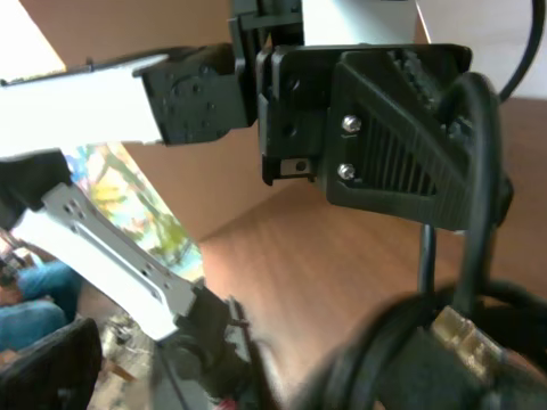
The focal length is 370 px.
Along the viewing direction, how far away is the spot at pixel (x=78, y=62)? Depth: 30 in.
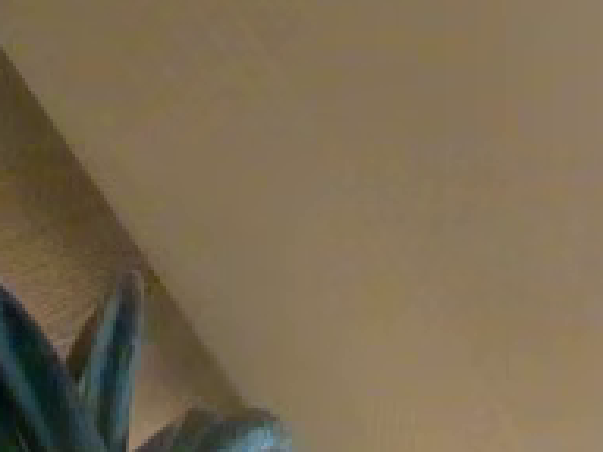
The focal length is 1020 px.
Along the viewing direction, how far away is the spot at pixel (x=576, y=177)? Depth: 31 in.
